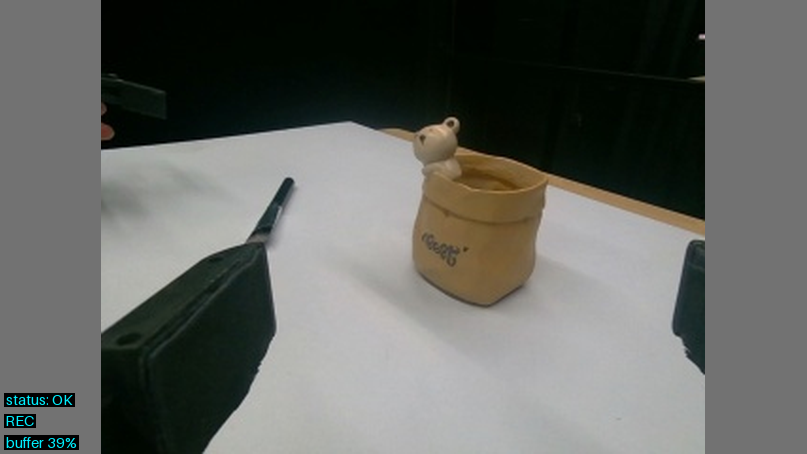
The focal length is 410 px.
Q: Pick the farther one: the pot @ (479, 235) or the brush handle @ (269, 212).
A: The brush handle
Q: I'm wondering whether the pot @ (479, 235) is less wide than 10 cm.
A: Yes
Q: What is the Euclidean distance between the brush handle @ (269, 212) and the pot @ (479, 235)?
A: Around 19.8 cm
